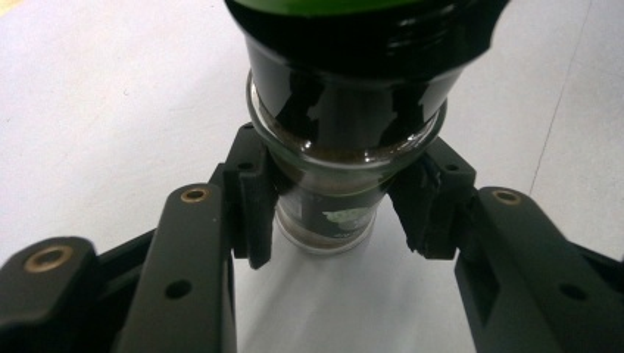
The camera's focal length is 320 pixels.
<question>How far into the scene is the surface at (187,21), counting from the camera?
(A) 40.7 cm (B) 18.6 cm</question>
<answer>B</answer>
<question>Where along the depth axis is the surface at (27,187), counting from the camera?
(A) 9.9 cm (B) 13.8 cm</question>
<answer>B</answer>
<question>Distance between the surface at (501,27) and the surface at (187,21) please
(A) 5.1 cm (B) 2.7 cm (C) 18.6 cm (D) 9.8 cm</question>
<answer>C</answer>
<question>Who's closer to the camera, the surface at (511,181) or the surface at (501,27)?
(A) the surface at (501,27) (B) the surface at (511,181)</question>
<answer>B</answer>
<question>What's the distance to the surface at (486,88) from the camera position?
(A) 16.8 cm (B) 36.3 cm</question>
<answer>A</answer>
